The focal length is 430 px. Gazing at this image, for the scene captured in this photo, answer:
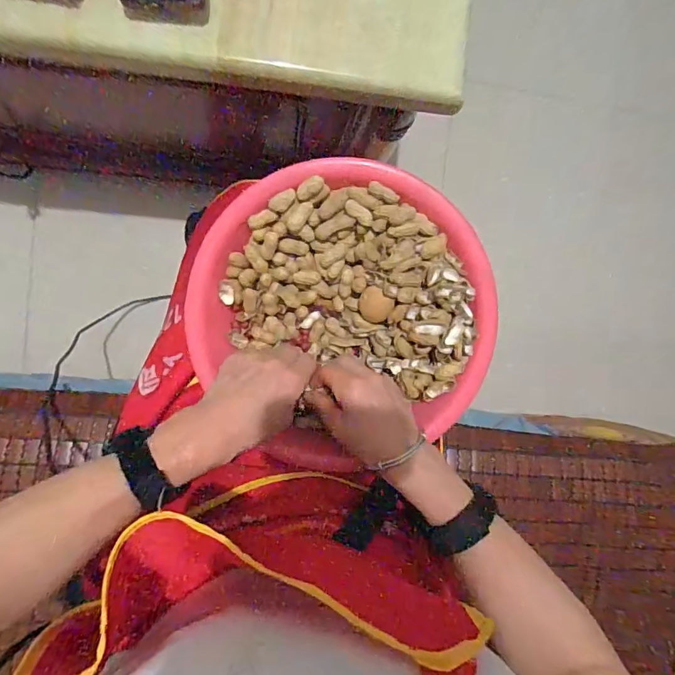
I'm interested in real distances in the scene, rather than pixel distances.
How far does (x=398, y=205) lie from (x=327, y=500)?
0.825ft

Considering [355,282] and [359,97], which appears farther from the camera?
[359,97]

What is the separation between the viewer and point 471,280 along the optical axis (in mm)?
383

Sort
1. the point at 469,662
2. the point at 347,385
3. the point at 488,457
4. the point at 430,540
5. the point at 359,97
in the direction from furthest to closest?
the point at 488,457 > the point at 359,97 > the point at 347,385 > the point at 430,540 > the point at 469,662

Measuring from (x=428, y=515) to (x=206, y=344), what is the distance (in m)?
0.23

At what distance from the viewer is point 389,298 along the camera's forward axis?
0.39 m

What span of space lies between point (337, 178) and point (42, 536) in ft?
1.10

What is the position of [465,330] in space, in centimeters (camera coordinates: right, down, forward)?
(11.4, -0.6, 38.3)

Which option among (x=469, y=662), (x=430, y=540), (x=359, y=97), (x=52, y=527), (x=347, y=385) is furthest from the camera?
(x=359, y=97)

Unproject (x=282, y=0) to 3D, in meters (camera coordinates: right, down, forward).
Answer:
(-0.054, -0.333, 0.427)

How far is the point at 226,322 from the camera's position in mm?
404

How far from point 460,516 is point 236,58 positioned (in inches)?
18.27

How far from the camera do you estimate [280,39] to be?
43.1 cm

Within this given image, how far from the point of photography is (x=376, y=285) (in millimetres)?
391

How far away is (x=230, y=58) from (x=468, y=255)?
11.84 inches

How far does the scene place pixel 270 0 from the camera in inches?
16.69

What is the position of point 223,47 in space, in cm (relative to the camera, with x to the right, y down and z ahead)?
(-11.1, -28.2, 41.9)

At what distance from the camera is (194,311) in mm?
378

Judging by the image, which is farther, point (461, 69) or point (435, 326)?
point (461, 69)

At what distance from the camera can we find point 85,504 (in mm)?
274

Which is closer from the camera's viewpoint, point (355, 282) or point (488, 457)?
point (355, 282)

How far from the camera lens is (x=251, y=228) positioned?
14.70 inches
